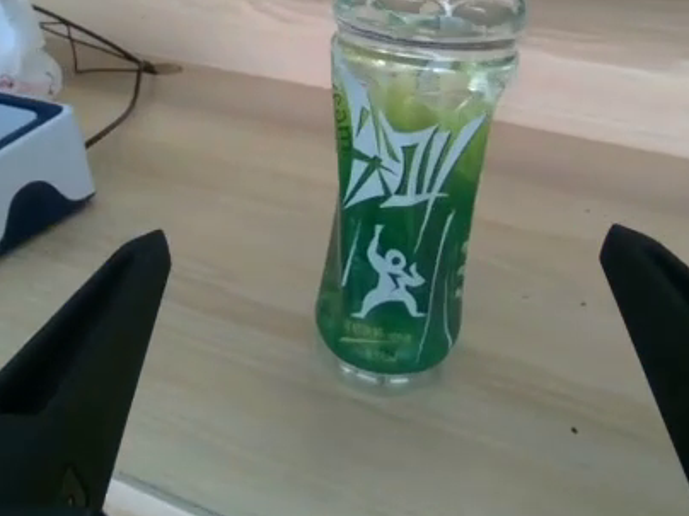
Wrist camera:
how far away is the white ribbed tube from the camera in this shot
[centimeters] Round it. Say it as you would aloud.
Not in the image.

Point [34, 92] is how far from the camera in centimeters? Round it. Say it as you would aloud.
Fifty-two centimetres.

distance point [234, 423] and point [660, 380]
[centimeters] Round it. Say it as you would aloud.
Twenty centimetres.

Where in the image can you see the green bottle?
[405, 184]

